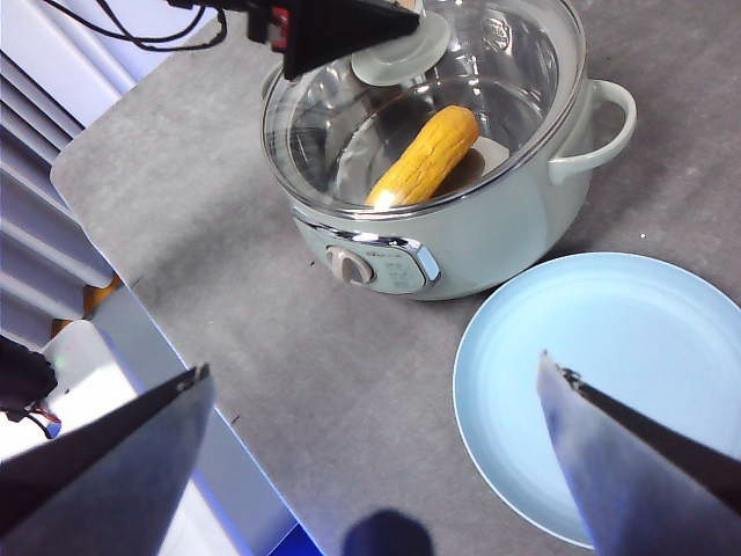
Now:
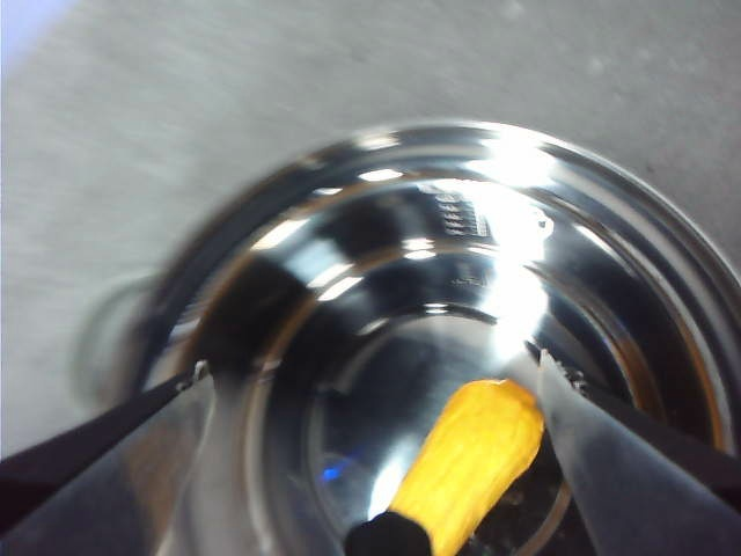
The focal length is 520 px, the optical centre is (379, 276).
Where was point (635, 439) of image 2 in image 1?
on the gripper
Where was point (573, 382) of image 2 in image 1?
on the gripper
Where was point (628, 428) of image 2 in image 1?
on the gripper
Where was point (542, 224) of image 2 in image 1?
[502, 35]
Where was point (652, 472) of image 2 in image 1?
on the gripper
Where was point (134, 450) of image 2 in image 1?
on the gripper
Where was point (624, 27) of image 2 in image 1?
out of view
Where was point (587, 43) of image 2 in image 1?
out of view
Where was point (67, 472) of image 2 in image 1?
on the gripper
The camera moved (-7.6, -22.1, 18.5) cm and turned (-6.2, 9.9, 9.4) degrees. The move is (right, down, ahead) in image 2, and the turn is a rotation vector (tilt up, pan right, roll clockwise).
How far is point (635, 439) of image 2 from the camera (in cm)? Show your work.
In image 1: it moves with the camera, so can't triangulate
Depth ≈ 9.5 cm
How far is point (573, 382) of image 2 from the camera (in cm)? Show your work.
In image 1: it moves with the camera, so can't triangulate
Depth ≈ 11.9 cm
